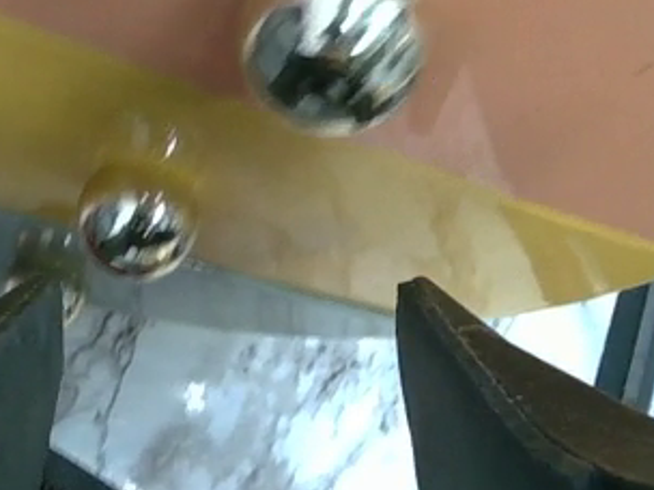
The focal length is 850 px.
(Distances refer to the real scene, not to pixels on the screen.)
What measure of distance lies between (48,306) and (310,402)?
0.625 ft

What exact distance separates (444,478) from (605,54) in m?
0.059

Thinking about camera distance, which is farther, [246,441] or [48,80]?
[246,441]

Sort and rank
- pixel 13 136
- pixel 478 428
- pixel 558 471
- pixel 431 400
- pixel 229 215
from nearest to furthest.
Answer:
1. pixel 558 471
2. pixel 478 428
3. pixel 431 400
4. pixel 13 136
5. pixel 229 215

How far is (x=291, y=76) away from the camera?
0.092 meters

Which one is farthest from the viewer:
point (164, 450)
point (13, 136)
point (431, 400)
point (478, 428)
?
point (164, 450)

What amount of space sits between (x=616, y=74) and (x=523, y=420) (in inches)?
2.03

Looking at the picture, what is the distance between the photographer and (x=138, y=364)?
11.28 inches

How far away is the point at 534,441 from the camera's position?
8.1 centimetres

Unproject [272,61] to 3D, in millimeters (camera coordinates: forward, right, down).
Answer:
(92, -6, -20)

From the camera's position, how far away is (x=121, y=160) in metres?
0.147

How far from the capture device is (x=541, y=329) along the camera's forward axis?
383mm

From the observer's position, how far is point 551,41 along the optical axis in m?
0.107

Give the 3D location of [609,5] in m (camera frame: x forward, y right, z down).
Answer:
(0.101, 0.034, -0.029)

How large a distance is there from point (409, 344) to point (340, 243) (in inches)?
1.56

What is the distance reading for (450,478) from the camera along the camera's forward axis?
0.367ft

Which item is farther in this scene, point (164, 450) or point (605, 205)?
point (164, 450)

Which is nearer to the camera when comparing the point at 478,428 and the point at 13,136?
the point at 478,428

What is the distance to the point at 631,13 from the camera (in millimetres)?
103

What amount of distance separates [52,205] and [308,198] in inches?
2.29

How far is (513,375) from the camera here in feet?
0.329

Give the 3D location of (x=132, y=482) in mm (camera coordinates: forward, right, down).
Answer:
(277, -64, 78)

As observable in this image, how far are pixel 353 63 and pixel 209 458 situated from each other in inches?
8.93
